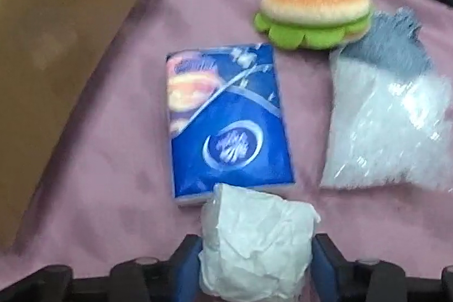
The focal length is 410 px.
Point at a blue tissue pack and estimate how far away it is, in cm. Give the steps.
Pixel: (227, 123)
Edges: (170, 130), (282, 112)
Size in pixels = sqrt((282 - 170)^2 + (130 - 112)^2) = 113 px
Real size: about 4.8 cm
Depth = focal length * real size / size in pixels = 410 * 4.8 / 113 = 17.4 cm
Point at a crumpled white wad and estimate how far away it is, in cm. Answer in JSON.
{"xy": [258, 253], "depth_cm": 13.0}
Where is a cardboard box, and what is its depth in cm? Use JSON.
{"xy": [53, 43], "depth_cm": 14.2}
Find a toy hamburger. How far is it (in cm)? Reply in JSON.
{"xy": [316, 7], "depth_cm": 18.9}
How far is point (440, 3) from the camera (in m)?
0.230
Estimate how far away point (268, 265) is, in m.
0.129
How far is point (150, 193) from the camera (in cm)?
17.4
